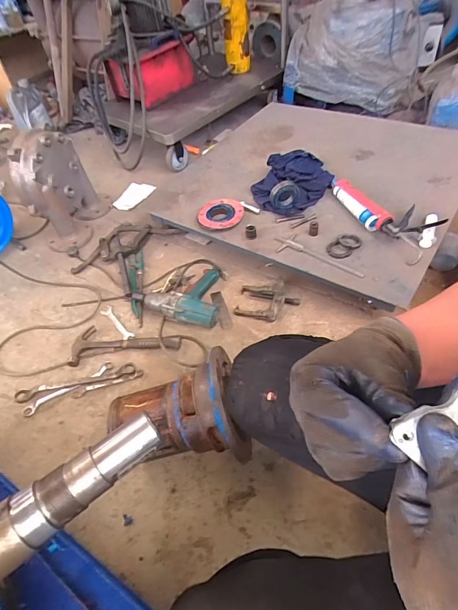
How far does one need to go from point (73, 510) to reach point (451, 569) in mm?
318

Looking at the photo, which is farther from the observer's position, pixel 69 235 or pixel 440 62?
pixel 440 62

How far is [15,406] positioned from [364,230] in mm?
1100

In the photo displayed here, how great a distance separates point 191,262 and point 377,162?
2.658ft

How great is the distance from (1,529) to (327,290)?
0.948 metres

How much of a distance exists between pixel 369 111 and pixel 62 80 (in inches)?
66.59

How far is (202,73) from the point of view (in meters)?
1.672

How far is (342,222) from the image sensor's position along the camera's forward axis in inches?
43.24

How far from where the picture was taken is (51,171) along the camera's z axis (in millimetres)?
1212

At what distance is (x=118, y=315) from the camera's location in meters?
1.103

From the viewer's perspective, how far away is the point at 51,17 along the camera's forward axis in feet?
5.836

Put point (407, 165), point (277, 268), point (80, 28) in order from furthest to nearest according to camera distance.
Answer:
point (80, 28), point (407, 165), point (277, 268)

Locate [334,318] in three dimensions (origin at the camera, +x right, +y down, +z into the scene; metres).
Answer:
(0.306, 0.039, 1.017)

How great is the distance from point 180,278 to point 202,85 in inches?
45.58

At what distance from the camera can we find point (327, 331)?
3.272 feet

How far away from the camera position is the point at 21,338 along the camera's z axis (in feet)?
3.549

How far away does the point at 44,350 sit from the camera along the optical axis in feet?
3.434

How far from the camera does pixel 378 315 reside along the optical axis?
1.016 meters

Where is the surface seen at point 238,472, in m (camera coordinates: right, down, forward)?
(0.021, 0.373, 0.780)

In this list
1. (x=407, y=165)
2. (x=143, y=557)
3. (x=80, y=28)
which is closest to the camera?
(x=143, y=557)

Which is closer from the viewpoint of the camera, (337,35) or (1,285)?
(1,285)

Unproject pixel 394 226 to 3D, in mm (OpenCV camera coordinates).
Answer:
(482, -230, 1019)

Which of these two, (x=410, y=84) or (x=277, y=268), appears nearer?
(x=277, y=268)
